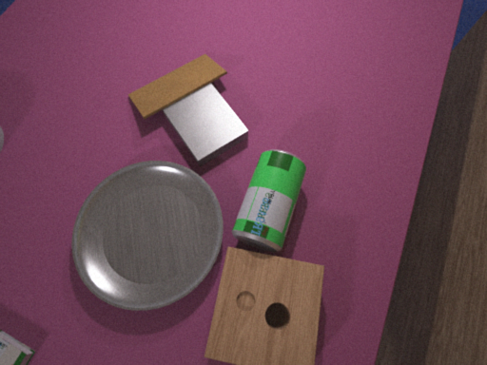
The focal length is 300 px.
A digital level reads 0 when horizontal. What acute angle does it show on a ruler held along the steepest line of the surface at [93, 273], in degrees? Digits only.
33
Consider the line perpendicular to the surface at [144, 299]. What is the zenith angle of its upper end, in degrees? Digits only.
34
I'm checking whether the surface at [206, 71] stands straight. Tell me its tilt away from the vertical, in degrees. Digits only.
71
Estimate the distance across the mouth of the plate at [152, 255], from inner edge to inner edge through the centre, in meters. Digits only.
0.19
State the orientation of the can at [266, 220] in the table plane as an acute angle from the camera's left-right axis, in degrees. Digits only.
70
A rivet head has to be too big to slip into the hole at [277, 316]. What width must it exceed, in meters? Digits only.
0.03
